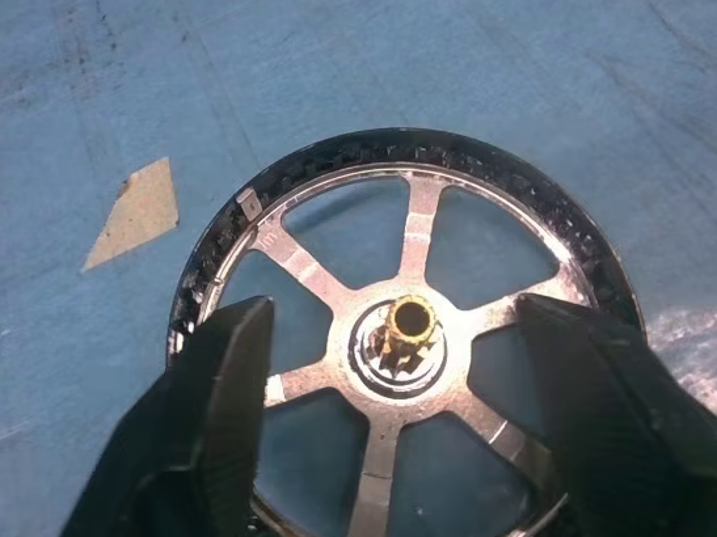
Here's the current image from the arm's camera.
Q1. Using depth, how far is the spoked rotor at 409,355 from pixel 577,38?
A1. 0.12 metres

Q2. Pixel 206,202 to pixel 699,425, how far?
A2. 0.13 metres

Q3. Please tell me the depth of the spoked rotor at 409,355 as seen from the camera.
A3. 0.11 metres

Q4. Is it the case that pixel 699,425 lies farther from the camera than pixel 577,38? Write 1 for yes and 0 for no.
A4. 0

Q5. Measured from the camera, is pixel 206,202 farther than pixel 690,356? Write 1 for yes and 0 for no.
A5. 1

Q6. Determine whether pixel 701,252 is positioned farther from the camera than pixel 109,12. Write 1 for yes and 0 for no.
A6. 0

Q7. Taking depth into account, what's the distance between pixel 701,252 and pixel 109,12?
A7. 0.22 metres

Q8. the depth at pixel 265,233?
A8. 0.13 metres

